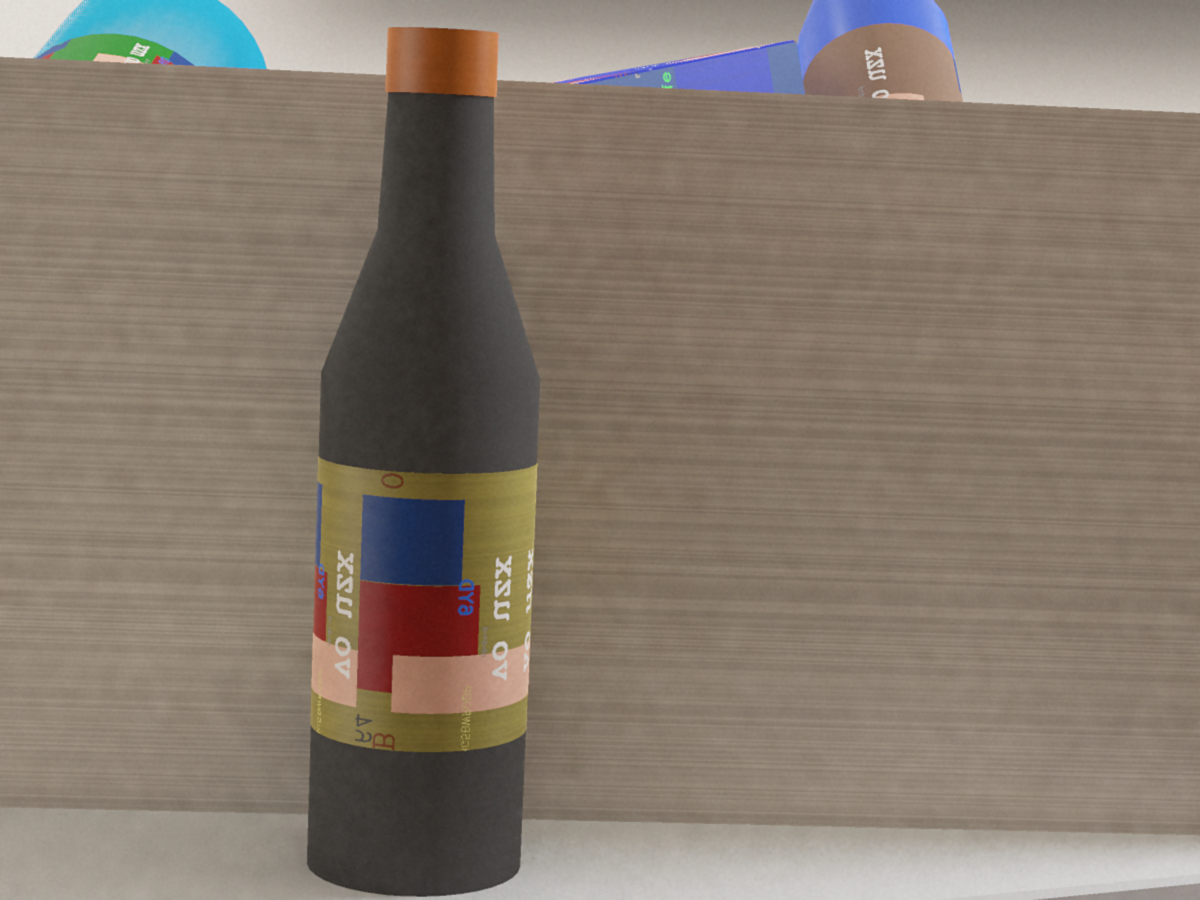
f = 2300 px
3D distance between the bottle at <425, 510> and the point at <260, 495> (centimeters): 9.0
range to the bottle at <425, 510> (centimeters): 60.6
the point at <285, 750> depth from viewpoint (centimeters): 68.8
the point at <627, 530> depth from viewpoint (centimeters): 68.6
Distance (the point at <285, 750>, the point at <45, 820>) (centimeters): 7.2
